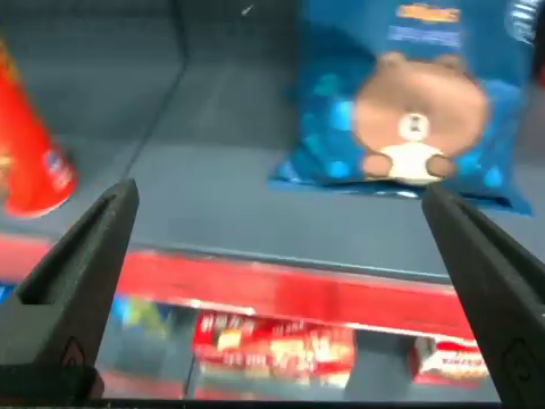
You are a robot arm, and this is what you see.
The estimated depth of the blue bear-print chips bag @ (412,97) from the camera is 25.1cm.
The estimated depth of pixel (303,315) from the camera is 29.2cm.
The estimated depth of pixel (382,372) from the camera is 61.9cm.
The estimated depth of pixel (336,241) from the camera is 28.8cm.
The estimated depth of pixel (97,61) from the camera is 48.0cm.
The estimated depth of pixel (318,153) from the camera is 29.5cm.
